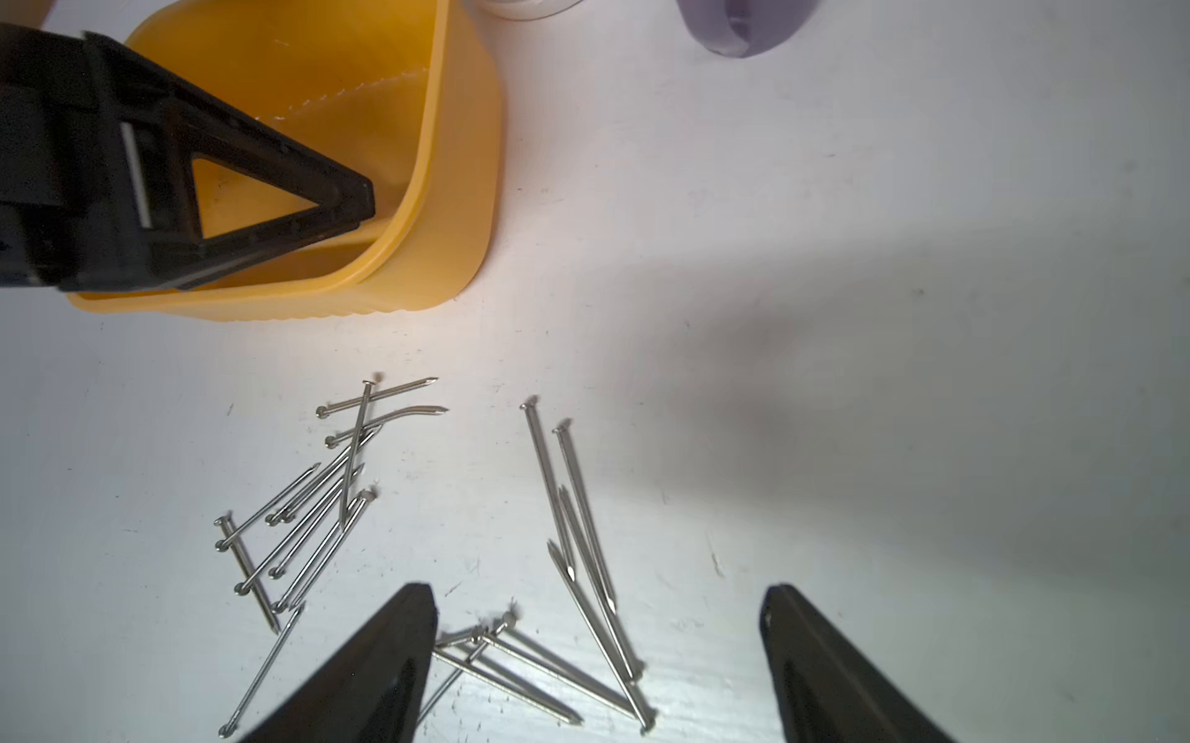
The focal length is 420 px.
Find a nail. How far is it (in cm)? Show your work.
Location: (220, 545)
Opposite edges: (217, 549), (317, 468)
Size in the image = sqrt((317 - 217)**2 + (549 - 468)**2) = 129 px
Real size ~ 7.4 cm
Distance from the camera = focal length * real size / size in the image = 420 * 7.4 / 129 = 24.1 cm
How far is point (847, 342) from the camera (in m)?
0.16
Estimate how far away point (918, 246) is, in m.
0.16
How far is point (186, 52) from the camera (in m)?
0.24
